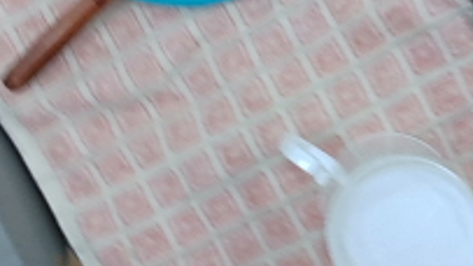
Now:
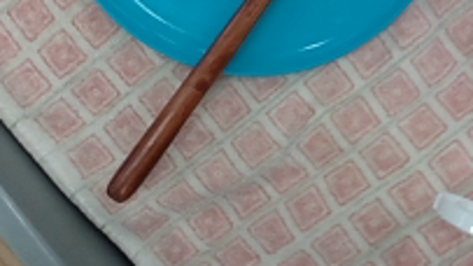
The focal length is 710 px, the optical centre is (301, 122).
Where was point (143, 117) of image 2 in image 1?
[49, 23]
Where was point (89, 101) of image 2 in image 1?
[5, 0]
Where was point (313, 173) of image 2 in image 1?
[190, 102]
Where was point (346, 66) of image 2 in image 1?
[232, 11]
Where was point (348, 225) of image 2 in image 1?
[213, 153]
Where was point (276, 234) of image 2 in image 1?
[150, 151]
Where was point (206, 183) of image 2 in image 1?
[94, 92]
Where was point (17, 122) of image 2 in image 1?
out of view
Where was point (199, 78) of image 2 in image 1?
out of view
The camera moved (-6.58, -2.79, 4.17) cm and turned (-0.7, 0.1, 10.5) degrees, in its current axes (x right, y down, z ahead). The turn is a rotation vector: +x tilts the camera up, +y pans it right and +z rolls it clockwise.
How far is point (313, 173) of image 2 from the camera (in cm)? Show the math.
In image 1: (190, 102)
Lens distortion: small
With the camera's turn undone = (190, 102) rotated by (0.7, -0.1, -10.5) degrees = (186, 114)
Disparity in x = 186 − 313 = -127 px
Pixels from centre = 186 − 301 = -115 px
Depth = (focal length × move right − pixels from centre × move ahead) / disparity = (710 × (-6.58) − (-115) × 4.17) / (-127) = (-4671.8 − (-479.55)) / (-127) = -4192.25 / (-127) = 33.0 cm
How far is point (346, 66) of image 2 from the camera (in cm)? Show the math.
In image 1: (232, 11)
Lens distortion: small
With the camera's turn undone = (232, 11) rotated by (0.7, -0.1, -10.5) degrees = (211, 17)
Disparity in x = 211 − 346 = -135 px
Pixels from centre = 211 − 301 = -90 px
Depth = (focal length × move right − pixels from centre × move ahead) / disparity = (710 × (-6.58) − (-90) × 4.17) / (-135) = (-4671.8 − (-375.3)) / (-135) = -4296.5 / (-135) = 31.8 cm
